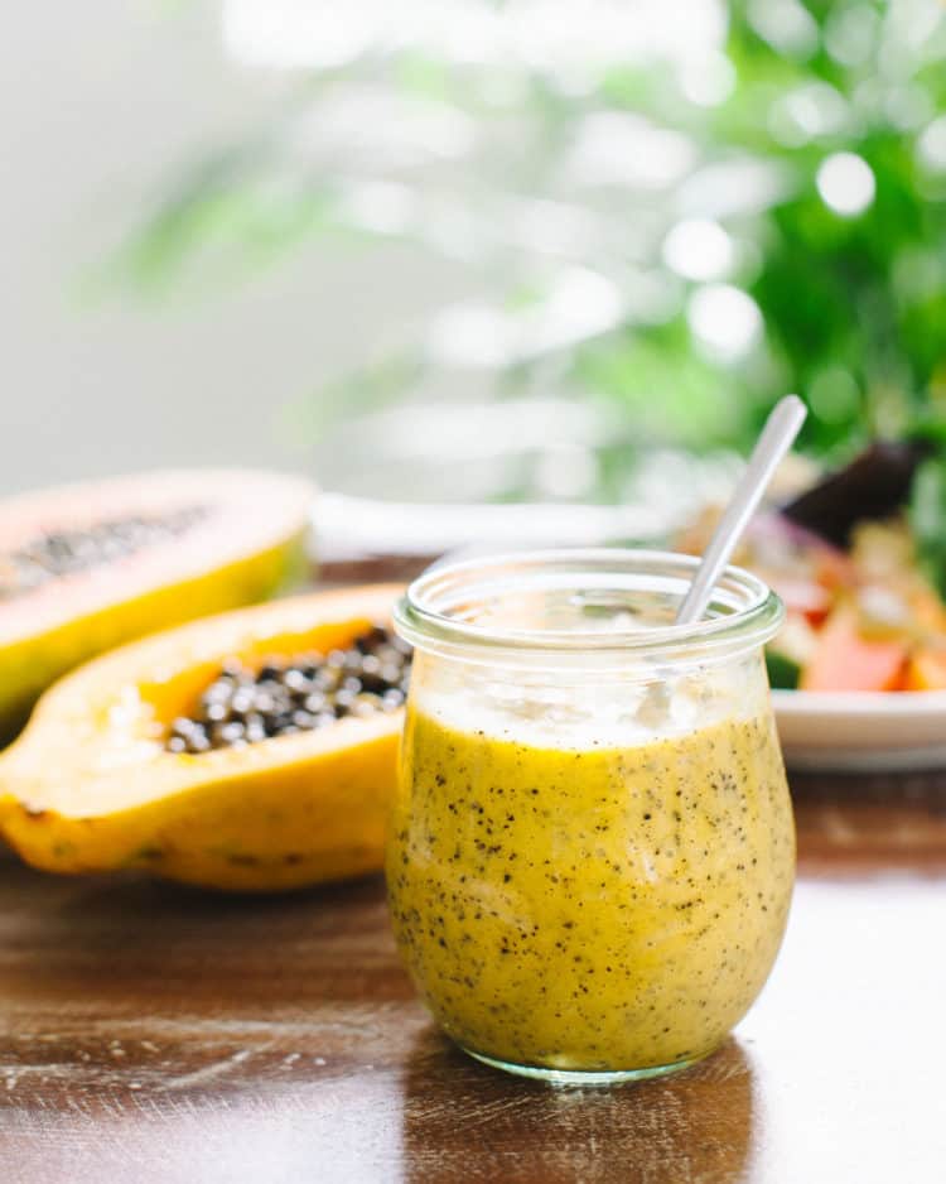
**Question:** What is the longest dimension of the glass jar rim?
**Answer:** I make the glass jar rim about 70 mm.

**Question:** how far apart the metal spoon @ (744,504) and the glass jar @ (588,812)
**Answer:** Roughly 69 mm in a straight line.

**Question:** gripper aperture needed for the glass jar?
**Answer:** Best guess: 68 mm.

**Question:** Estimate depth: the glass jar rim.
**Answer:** I'd say 437 mm.

